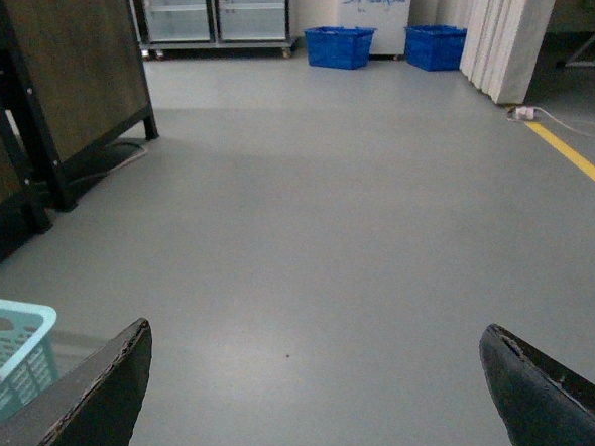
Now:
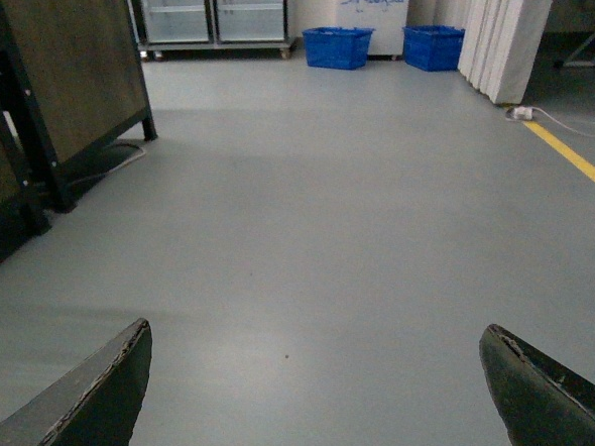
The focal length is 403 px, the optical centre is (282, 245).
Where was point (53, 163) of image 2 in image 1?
[55, 162]
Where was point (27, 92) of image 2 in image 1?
[29, 91]
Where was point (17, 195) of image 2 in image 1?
[19, 193]
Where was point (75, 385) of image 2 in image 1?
on the gripper
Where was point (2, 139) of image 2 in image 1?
[4, 138]
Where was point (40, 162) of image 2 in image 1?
[42, 161]
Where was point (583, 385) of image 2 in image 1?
on the gripper
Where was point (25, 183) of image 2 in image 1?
[27, 181]
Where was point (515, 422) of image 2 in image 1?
on the gripper
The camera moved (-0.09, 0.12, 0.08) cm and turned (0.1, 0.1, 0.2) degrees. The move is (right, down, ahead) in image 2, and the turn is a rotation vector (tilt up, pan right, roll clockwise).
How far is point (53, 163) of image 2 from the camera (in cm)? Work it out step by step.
In image 1: (55, 162)
Lens distortion: small
With the camera's turn undone = (55, 162) rotated by (-0.1, -0.1, -0.2) degrees = (54, 163)
Disparity in x = 54 - 53 = 1 px, too small to triangulate
Estimated depth ~ 116.9 cm
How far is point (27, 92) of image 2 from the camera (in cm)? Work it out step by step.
In image 1: (29, 91)
Lens distortion: small
With the camera's turn undone = (29, 91) rotated by (-0.1, -0.1, -0.2) degrees = (28, 93)
Disparity in x = 28 - 27 = 1 px, too small to triangulate
Estimated depth ~ 105.5 cm
